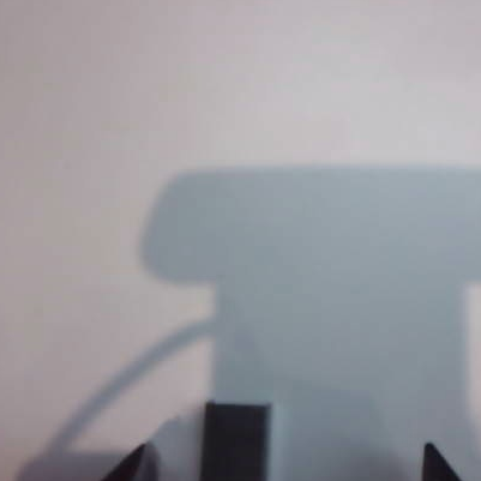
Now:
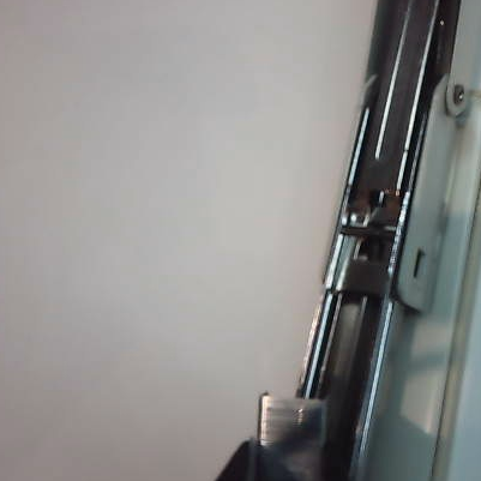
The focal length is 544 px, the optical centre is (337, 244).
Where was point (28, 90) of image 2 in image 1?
out of view
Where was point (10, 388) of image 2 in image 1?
out of view
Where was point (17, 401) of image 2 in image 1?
out of view
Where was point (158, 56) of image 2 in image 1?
out of view
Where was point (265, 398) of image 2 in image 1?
moved
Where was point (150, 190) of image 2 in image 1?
out of view
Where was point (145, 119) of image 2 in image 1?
out of view
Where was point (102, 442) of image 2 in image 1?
out of view
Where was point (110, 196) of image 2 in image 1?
out of view
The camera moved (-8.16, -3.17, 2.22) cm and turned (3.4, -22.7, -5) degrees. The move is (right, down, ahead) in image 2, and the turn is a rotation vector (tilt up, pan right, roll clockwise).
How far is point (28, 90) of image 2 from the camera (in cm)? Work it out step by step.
Same point in image 1: out of view, so can't triangulate
Depth: about 21.6 cm
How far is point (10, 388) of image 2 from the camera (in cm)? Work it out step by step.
Same point in image 1: out of view, so can't triangulate
Depth: about 18.5 cm
